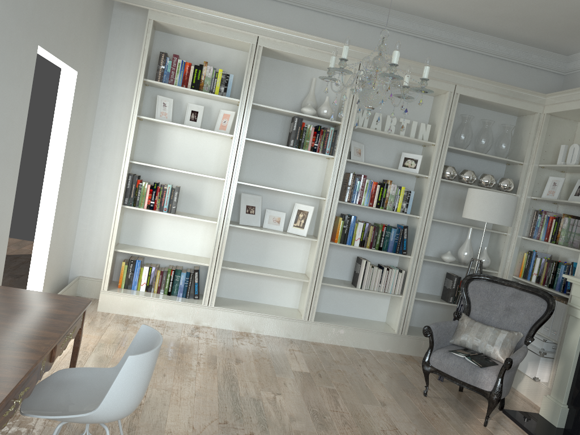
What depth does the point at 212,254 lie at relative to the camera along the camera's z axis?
4.65 meters

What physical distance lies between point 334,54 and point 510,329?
8.82ft

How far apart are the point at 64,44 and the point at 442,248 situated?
4.04 meters

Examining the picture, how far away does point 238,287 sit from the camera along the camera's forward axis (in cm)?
511

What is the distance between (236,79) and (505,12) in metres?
2.53

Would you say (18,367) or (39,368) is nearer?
(18,367)

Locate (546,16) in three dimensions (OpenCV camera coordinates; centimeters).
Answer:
(226, -177, 442)

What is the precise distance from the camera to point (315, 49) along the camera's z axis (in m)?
4.58

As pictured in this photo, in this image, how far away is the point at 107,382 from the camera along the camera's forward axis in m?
2.32

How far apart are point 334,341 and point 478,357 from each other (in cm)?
146

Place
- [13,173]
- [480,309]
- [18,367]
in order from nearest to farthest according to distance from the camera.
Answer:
[18,367]
[13,173]
[480,309]

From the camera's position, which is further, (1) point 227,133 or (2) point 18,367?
(1) point 227,133

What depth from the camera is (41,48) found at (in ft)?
10.2

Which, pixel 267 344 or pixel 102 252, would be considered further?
pixel 102 252

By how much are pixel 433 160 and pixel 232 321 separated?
249cm

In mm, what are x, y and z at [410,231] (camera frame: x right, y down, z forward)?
(1246, 143, 5174)

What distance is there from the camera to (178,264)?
16.4 feet

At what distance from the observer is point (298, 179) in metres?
5.09

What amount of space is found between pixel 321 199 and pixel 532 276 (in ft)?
7.26

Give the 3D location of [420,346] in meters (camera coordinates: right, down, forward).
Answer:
(1.32, 1.30, 5.07)

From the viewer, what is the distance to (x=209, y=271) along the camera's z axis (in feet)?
15.3

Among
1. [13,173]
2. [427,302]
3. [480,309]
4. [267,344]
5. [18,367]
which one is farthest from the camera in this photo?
[427,302]

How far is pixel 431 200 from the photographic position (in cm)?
493
